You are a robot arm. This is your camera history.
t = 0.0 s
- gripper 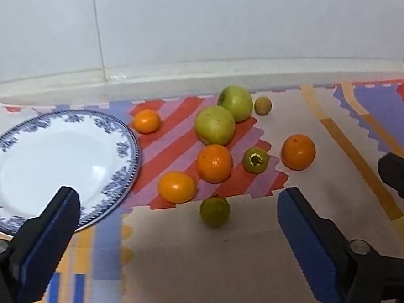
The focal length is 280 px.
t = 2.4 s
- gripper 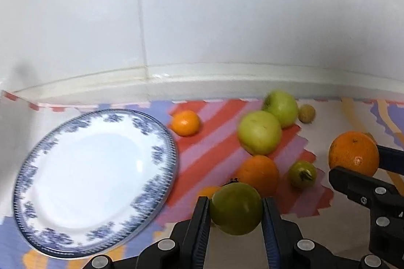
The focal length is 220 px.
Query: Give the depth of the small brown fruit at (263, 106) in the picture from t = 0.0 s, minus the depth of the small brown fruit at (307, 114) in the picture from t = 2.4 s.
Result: 0.088m
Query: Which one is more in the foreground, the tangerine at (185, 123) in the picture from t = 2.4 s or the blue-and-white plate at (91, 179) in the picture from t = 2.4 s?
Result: The blue-and-white plate
